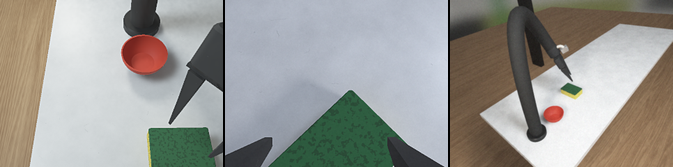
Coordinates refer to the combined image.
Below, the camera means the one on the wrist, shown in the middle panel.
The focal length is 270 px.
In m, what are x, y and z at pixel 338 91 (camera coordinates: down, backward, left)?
(0.008, -0.278, -0.002)

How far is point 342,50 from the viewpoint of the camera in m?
0.292

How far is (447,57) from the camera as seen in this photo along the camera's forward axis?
289 mm

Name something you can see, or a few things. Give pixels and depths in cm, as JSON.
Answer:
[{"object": "sponge", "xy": [332, 159], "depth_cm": 22.2}]

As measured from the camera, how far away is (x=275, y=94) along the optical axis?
0.909 ft

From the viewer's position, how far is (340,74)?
0.284 meters

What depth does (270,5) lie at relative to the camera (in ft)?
1.021

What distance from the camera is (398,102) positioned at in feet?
0.899

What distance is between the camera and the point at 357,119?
0.232 m

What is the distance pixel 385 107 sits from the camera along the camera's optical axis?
272mm
